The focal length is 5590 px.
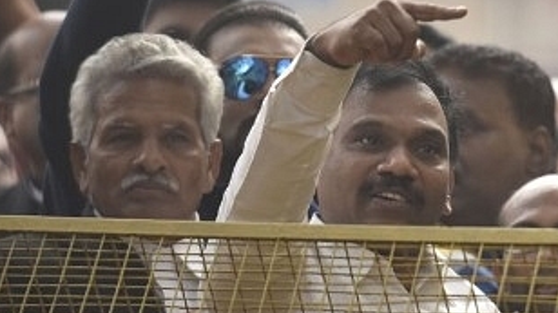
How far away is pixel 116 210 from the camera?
11080 mm

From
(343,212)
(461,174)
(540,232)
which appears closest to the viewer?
(540,232)

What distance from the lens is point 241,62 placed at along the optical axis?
12267 millimetres

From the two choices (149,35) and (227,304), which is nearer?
(227,304)

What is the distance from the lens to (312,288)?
8945mm

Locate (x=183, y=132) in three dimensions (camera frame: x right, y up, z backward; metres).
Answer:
(-0.19, 0.05, -11.20)

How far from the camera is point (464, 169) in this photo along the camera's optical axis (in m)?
13.3

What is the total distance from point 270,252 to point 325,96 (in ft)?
2.76

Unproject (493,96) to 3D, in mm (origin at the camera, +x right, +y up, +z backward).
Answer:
(523, 146, -13614)

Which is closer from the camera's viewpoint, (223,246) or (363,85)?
(223,246)

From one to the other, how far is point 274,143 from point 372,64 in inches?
36.5

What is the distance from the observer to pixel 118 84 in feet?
36.9

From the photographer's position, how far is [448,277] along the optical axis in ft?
29.6

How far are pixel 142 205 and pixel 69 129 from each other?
809mm

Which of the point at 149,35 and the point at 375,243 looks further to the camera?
the point at 149,35

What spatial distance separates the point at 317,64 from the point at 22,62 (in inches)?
157

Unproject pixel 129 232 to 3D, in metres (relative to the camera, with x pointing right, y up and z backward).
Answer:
(-0.22, -0.11, -8.32)

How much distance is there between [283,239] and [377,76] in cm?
269

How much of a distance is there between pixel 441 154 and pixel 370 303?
194 cm

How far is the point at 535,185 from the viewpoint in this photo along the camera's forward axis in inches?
494

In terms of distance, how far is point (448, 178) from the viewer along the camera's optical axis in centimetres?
1080

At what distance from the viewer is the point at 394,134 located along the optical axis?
10796 millimetres

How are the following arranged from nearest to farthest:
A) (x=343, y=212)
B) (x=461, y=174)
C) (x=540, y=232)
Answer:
(x=540, y=232) → (x=343, y=212) → (x=461, y=174)
